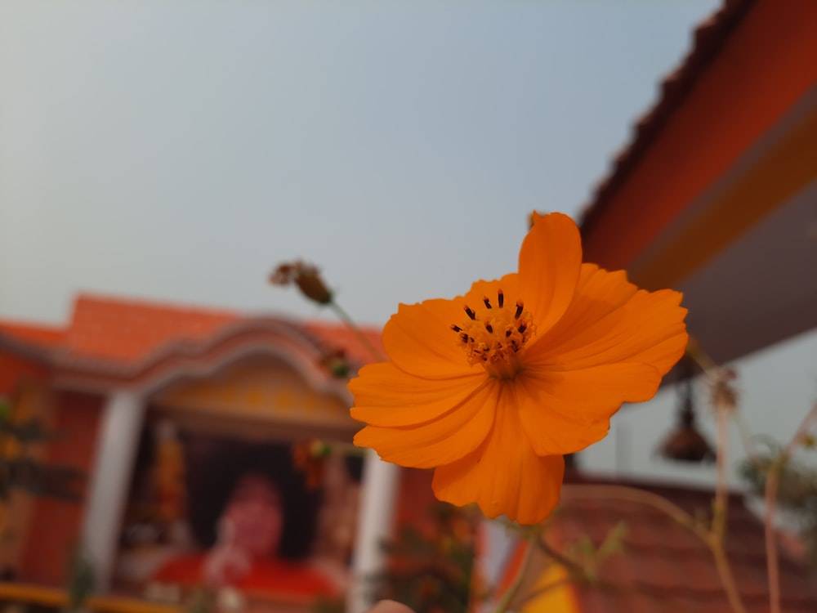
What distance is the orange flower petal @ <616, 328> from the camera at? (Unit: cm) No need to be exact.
The z-distance from the camera to the orange flower petal @ <616, 328> is 17 cm.
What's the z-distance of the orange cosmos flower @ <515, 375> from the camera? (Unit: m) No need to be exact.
From the lens, the orange cosmos flower @ <515, 375> is about 0.17 m away.
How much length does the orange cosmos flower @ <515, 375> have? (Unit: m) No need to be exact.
Taking its longest dimension, the orange cosmos flower @ <515, 375> measures about 0.05 m.
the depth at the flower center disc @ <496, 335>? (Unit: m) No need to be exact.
The camera sees the flower center disc @ <496, 335> at a depth of 0.17 m.
